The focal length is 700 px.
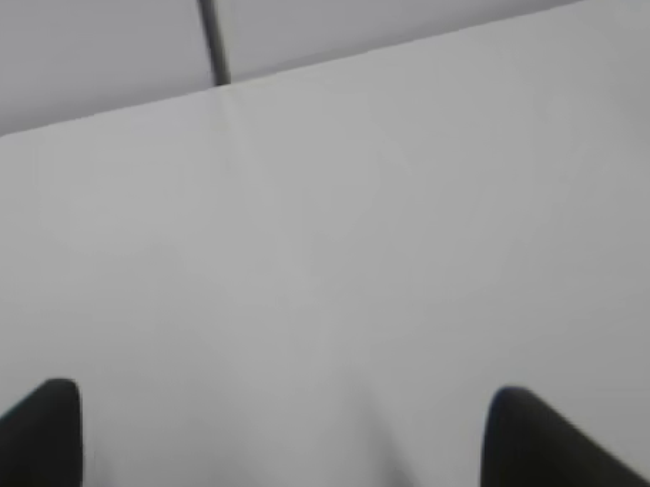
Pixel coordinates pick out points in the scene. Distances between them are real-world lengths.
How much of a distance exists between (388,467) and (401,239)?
96 millimetres

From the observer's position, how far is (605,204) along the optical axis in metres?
0.274

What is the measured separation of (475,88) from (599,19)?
12.2cm

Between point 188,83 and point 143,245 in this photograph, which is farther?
point 188,83

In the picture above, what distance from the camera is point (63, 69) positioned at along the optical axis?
341mm

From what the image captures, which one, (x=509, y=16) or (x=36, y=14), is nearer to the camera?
(x=36, y=14)

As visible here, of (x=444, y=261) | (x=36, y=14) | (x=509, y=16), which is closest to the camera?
(x=444, y=261)

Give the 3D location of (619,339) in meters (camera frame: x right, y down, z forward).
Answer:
(0.086, 0.028, 0.216)

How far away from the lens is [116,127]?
32.9 centimetres

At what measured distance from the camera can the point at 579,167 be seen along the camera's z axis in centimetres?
29.5

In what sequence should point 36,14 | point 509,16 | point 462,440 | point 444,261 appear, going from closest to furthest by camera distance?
1. point 462,440
2. point 444,261
3. point 36,14
4. point 509,16

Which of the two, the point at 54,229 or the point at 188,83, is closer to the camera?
the point at 54,229

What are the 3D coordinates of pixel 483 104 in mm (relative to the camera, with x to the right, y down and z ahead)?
(76, -67, 341)

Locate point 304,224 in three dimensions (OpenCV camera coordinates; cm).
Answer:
(-0.8, -0.7, 26.3)

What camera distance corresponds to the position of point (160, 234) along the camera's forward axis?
26.1 cm

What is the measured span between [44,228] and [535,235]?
18.3 centimetres

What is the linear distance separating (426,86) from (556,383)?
0.197 meters

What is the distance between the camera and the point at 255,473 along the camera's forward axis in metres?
0.179

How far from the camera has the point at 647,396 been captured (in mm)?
198

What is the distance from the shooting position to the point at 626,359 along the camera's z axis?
209 millimetres

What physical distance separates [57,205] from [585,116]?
0.237 m

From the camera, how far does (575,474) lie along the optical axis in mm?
93

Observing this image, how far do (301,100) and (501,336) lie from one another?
0.584ft
